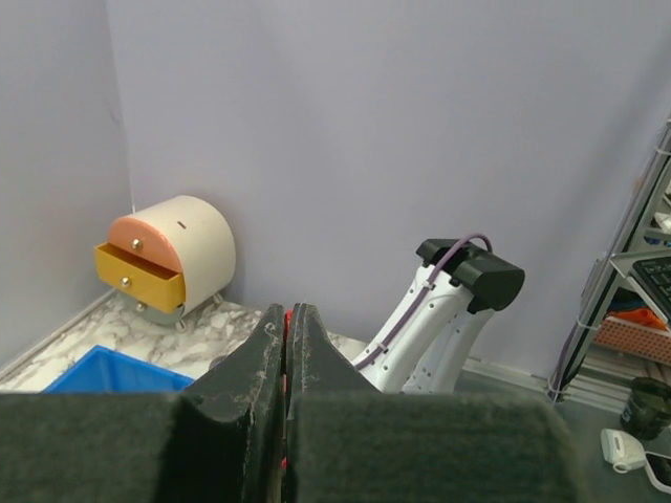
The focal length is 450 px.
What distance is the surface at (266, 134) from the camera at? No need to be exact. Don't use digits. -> ninety-two centimetres
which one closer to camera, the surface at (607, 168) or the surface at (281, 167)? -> the surface at (607, 168)
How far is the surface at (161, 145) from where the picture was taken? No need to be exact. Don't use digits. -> one hundred one centimetres
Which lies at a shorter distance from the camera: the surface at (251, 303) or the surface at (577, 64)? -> the surface at (577, 64)
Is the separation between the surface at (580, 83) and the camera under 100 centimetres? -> yep
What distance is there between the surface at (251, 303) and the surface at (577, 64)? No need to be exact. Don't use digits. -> eighty-four centimetres
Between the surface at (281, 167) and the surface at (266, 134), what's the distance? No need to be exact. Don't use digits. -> seven centimetres
